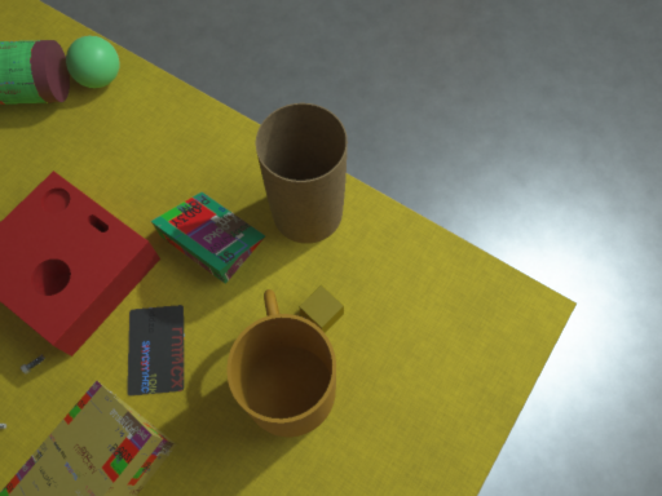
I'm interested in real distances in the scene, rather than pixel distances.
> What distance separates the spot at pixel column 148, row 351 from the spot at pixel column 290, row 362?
14.0 centimetres
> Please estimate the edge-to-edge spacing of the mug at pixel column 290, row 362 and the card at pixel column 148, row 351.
5.8 centimetres
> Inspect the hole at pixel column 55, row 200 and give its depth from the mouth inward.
0.7 centimetres
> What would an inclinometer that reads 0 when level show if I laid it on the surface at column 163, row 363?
0 degrees
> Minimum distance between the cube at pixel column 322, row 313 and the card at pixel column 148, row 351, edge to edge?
11.6 centimetres
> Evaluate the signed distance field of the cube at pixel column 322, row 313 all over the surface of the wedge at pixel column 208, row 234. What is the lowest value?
8.1 centimetres
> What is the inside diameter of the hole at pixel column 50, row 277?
3.7 centimetres
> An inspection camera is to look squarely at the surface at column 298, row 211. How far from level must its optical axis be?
1 degree
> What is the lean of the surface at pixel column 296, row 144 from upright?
1 degree
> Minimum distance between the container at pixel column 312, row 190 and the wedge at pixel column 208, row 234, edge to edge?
1.5 centimetres
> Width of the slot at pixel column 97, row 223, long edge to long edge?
1.0 centimetres
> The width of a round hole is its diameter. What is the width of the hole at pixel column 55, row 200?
2.9 centimetres
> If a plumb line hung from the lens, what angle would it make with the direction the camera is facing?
22 degrees
